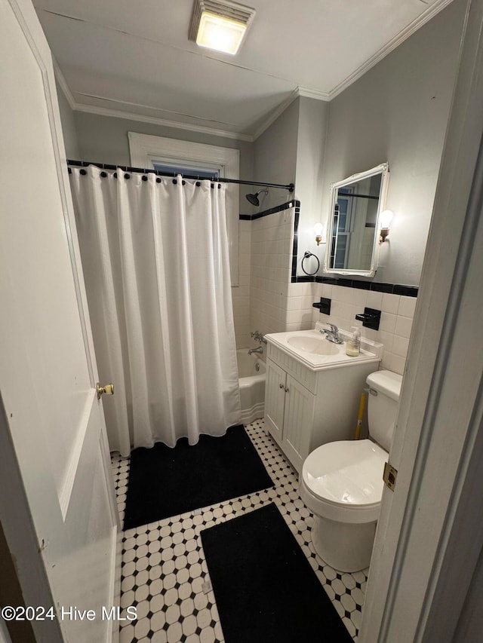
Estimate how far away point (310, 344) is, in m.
1.798
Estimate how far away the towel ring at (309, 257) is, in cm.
193.4
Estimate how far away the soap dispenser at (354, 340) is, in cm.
149.2
